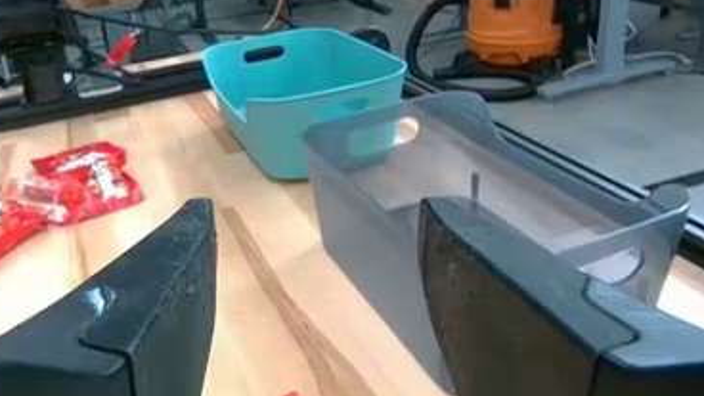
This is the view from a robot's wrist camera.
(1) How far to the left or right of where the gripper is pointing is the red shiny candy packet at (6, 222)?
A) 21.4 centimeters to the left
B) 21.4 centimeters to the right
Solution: A
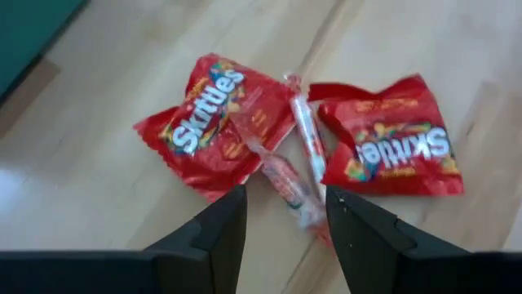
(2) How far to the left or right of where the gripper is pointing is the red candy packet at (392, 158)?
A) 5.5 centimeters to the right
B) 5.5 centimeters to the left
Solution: A
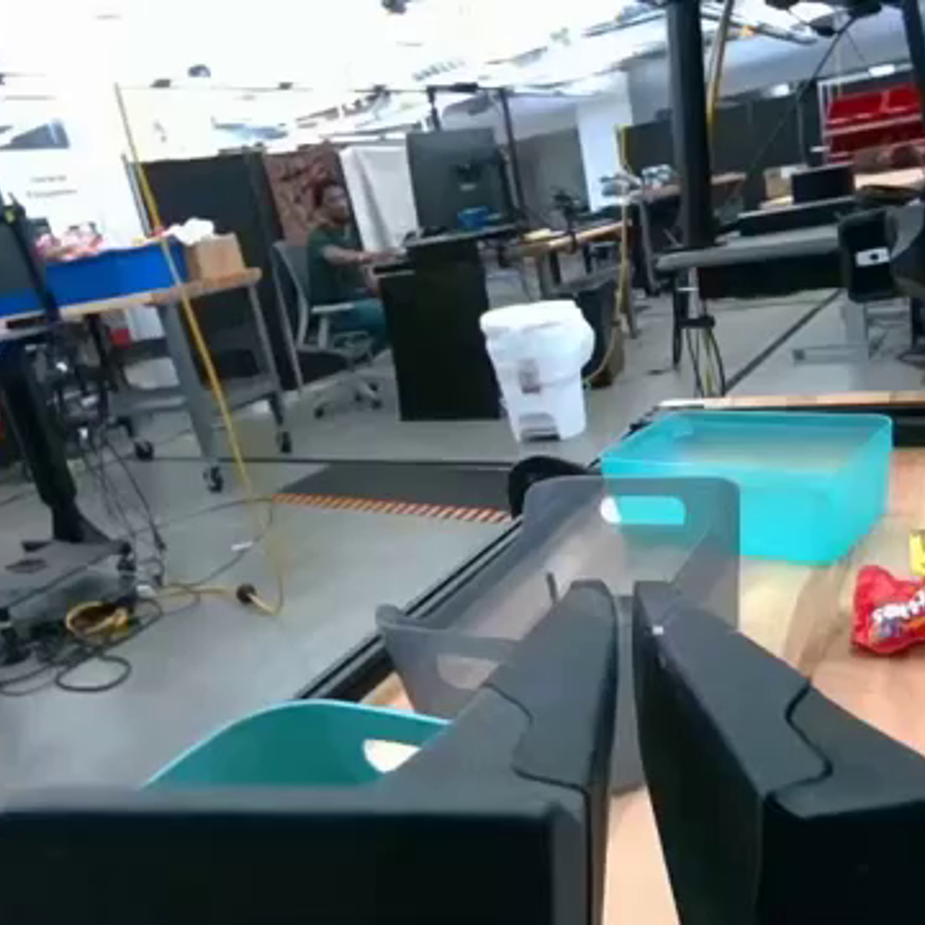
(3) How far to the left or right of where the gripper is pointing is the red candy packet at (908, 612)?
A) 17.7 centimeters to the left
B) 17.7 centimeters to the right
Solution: B
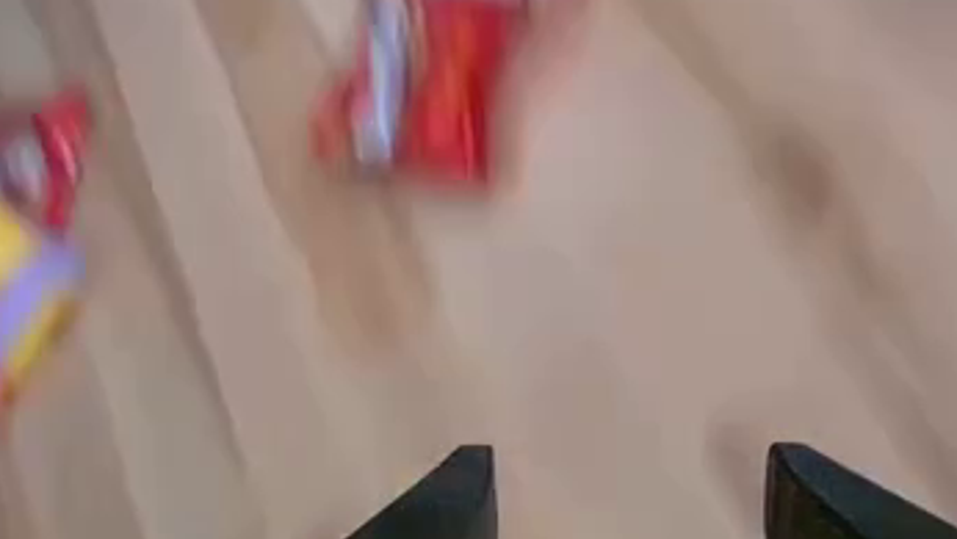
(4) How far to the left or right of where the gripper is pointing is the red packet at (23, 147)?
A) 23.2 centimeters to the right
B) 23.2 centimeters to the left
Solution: B
